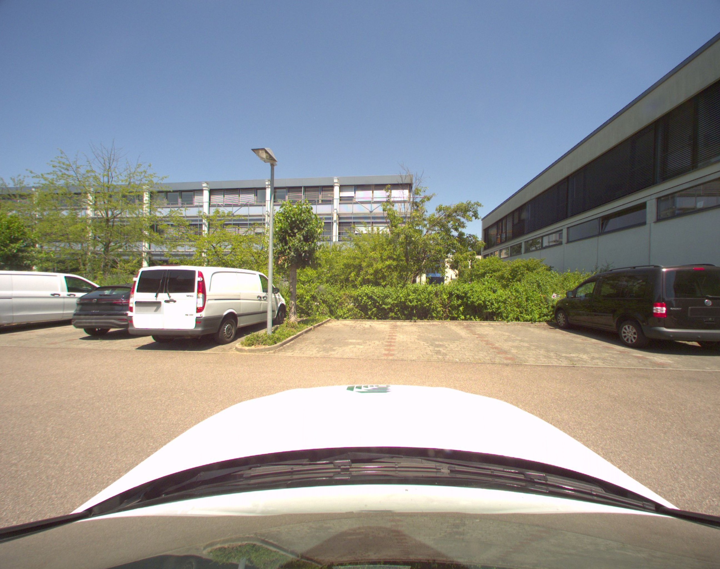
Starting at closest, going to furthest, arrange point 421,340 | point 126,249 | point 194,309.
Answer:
point 194,309, point 421,340, point 126,249

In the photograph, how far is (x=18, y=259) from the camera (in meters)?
9.85

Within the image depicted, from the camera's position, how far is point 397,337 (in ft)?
24.1

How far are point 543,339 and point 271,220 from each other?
7522 millimetres

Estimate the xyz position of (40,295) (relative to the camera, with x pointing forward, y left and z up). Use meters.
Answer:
(8.71, 10.49, -0.40)

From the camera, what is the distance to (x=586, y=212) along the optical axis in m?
14.8

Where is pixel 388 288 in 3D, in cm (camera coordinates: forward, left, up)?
(1075, -95, -23)

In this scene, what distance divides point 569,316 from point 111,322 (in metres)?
12.9

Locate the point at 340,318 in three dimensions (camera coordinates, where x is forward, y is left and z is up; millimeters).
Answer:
(10767, 995, -1401)

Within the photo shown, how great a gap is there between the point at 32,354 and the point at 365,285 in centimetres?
913

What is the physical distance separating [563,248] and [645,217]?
18.6 ft

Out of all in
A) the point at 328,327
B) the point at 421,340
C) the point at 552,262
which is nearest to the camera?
the point at 421,340

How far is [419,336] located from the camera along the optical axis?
737 centimetres

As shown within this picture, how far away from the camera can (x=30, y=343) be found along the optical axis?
6766 millimetres

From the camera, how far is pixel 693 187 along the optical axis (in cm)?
990

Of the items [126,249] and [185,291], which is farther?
[126,249]

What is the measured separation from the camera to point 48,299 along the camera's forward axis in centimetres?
890

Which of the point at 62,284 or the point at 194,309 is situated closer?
the point at 194,309

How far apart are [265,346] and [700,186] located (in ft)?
52.3

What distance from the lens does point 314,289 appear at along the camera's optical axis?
1141 centimetres

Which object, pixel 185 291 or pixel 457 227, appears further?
pixel 457 227

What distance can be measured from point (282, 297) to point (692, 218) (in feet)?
48.7

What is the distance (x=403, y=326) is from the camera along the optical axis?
9264 mm
